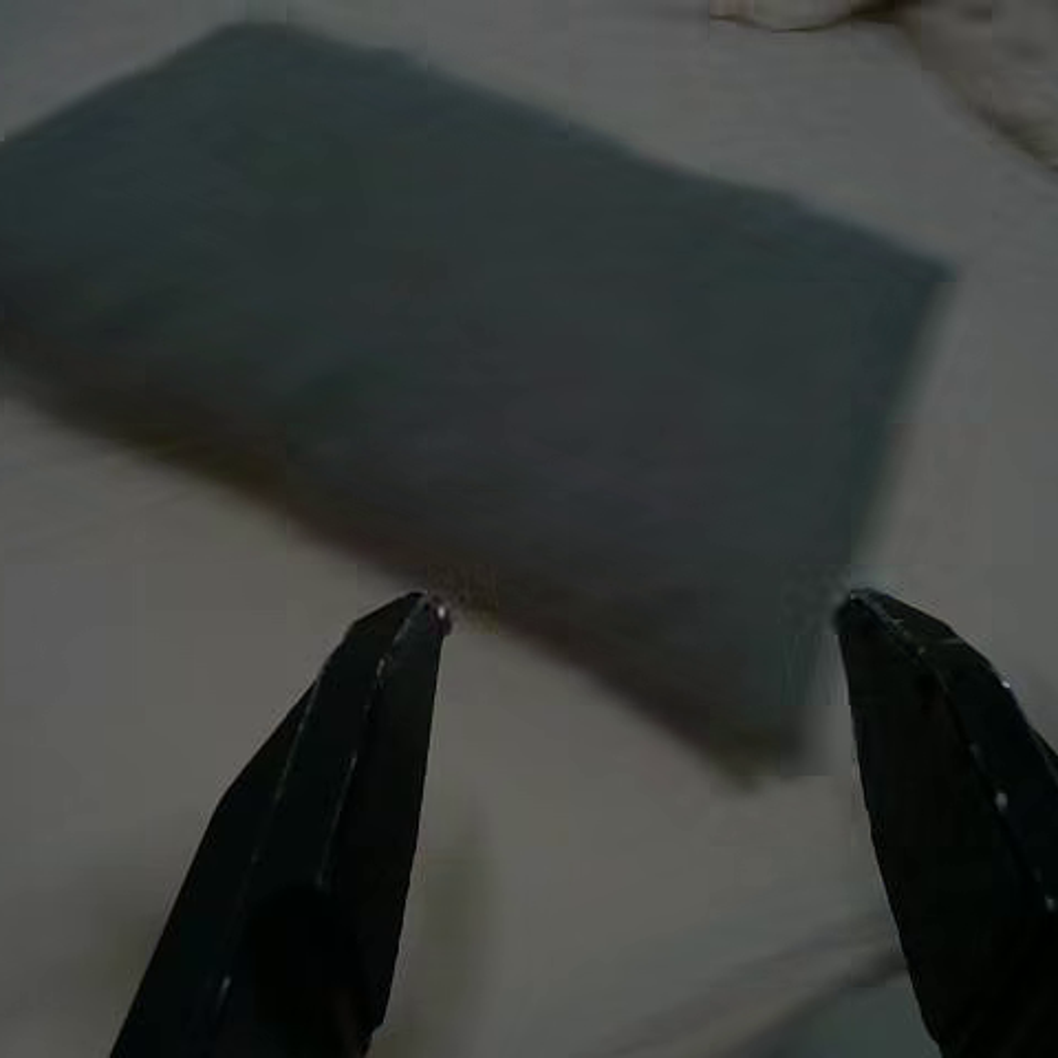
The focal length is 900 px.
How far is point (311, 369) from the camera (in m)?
0.31
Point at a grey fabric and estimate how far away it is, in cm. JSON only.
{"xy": [585, 380], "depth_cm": 30.9}
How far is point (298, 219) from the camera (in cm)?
32.8
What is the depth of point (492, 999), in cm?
29.7
